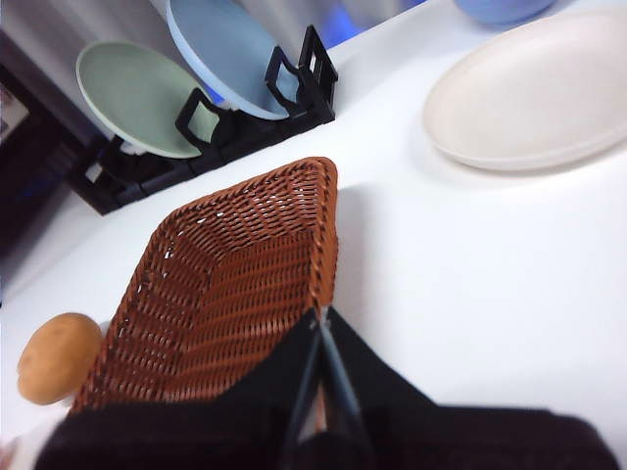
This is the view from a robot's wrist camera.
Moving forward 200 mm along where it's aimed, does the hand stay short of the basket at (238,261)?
Yep.
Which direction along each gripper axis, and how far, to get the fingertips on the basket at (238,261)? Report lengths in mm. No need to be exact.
left: 81; down: 111; forward: 280
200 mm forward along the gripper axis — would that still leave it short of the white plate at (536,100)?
Yep.
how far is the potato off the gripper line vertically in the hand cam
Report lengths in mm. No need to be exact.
down: 168
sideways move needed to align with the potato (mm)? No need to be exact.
left: 229
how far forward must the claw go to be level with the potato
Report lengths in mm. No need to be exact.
206
